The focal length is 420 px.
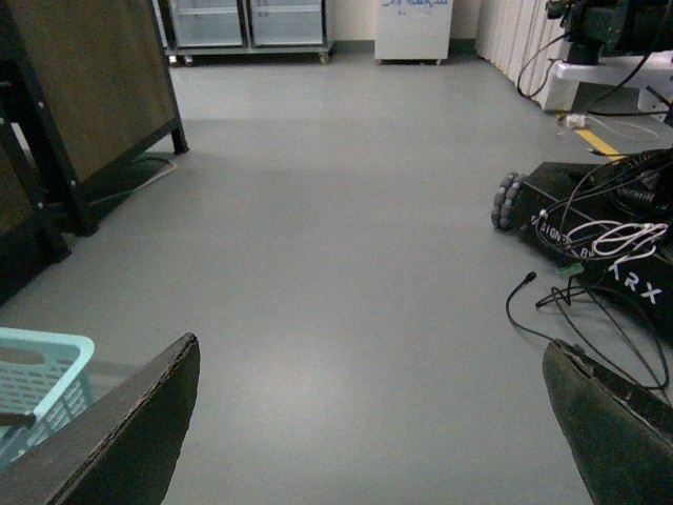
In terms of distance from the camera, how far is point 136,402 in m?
0.074

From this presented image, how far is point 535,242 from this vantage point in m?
1.017

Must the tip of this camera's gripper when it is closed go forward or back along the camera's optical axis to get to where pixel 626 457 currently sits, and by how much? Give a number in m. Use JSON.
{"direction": "back", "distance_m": 0.025}

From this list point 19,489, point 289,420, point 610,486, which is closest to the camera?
point 19,489

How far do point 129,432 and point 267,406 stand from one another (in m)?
0.670

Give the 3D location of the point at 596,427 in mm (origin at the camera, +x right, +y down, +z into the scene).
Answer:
(51, 33, 82)

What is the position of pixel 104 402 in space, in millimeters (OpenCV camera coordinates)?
(-41, 26, 74)

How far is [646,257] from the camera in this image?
29.24 inches

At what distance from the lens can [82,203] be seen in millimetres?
1170

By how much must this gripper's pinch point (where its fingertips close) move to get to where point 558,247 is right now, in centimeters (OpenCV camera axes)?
(47.6, -4.4, 80.8)

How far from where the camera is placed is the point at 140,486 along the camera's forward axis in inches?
2.97

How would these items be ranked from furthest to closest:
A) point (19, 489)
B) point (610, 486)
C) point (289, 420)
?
1. point (289, 420)
2. point (610, 486)
3. point (19, 489)

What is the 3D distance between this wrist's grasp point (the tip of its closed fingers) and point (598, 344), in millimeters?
846

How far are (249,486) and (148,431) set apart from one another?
23.50 inches

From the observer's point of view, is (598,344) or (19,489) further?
(598,344)

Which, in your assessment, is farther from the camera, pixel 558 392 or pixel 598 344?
pixel 598 344

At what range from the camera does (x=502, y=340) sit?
2.652 feet

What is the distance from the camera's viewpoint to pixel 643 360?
740 mm

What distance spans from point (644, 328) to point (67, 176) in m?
1.407

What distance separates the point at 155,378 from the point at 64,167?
1.264 meters

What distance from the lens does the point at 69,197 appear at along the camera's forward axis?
1.137m

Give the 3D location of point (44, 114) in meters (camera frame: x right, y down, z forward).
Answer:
(-0.732, -0.359, 1.038)

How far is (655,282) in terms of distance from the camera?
0.732m

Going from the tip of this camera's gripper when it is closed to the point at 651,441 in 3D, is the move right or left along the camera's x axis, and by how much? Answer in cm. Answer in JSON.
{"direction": "right", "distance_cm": 4.5}

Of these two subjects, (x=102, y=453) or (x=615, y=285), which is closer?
(x=102, y=453)
